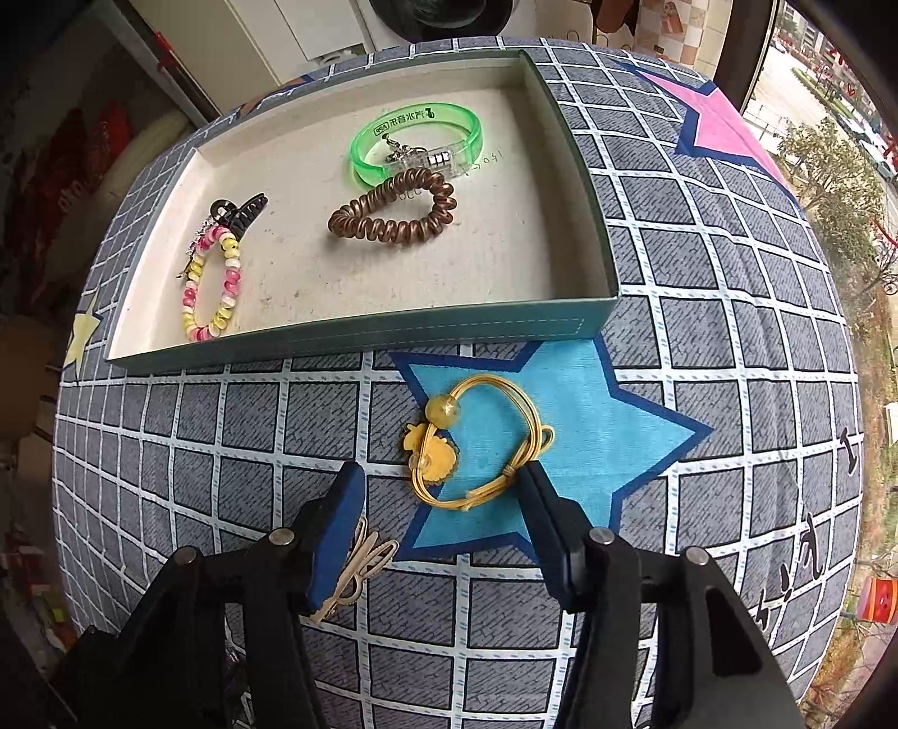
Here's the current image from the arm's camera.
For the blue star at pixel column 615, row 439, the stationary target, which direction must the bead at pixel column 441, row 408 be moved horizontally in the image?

right

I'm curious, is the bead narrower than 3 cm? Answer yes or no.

Yes.

